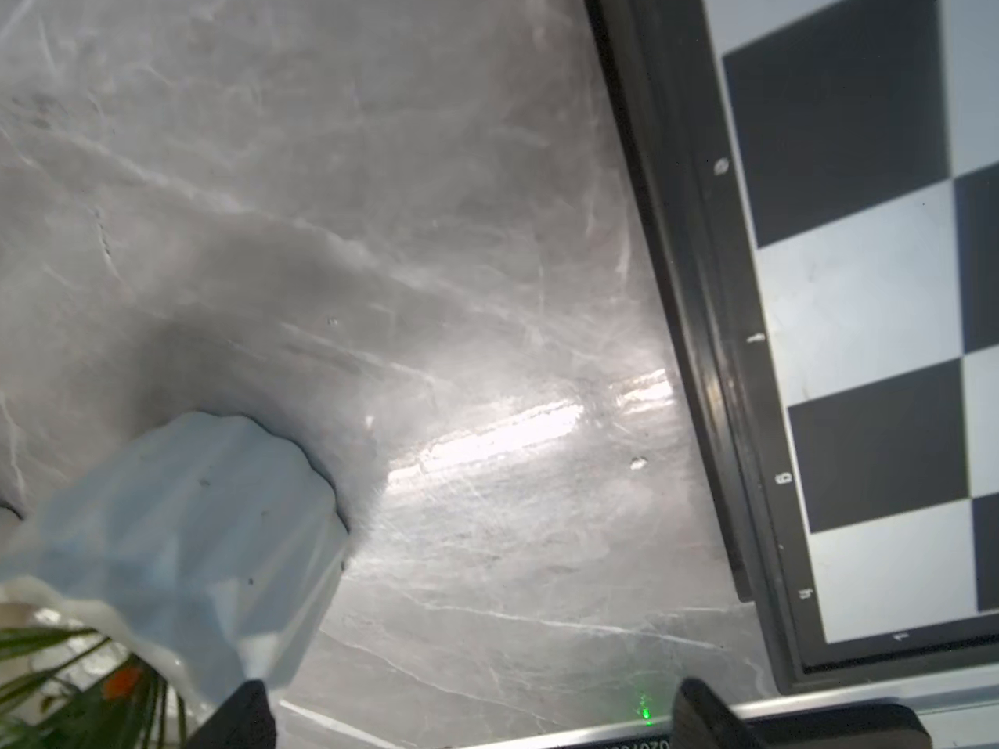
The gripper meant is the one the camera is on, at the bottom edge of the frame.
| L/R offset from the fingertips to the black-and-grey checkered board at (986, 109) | 3.7 inches to the right |
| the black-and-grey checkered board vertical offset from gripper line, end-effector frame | 3.6 inches up |
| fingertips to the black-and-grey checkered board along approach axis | 1.9 inches |
